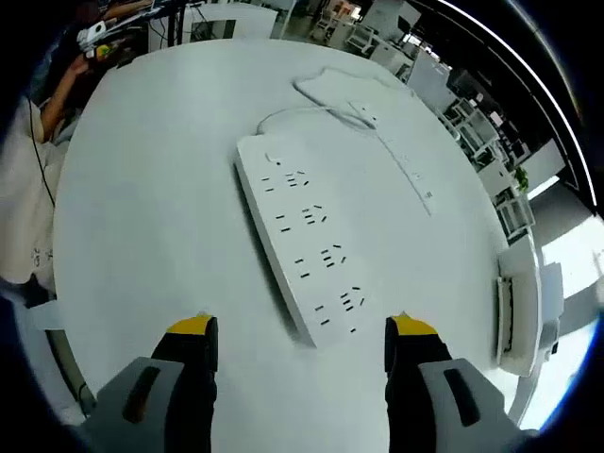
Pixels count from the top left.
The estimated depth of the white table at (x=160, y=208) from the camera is 168 mm.
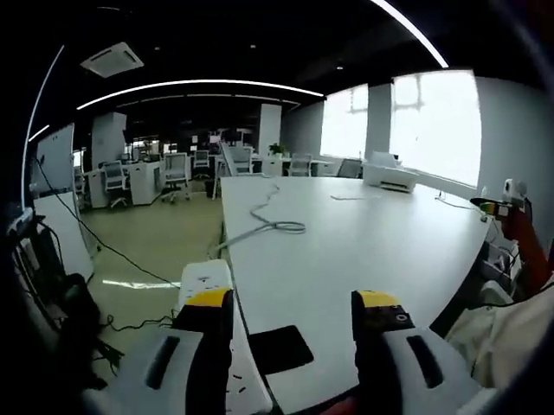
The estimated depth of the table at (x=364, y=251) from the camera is 343 mm.
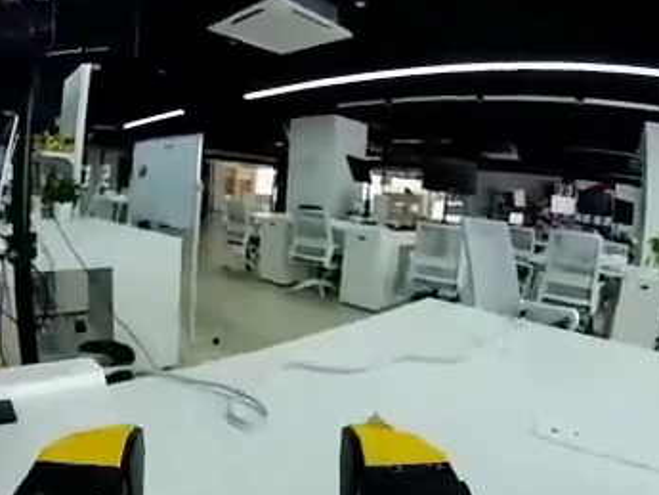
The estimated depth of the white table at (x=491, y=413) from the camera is 508 mm.
